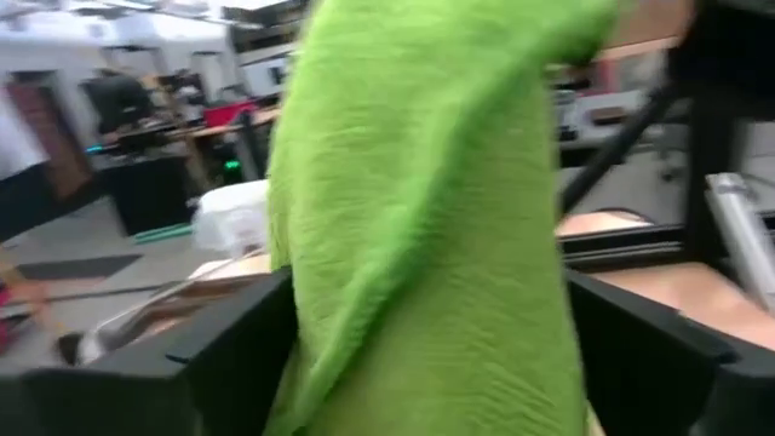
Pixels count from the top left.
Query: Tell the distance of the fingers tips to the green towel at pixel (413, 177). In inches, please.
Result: about 1.7 inches
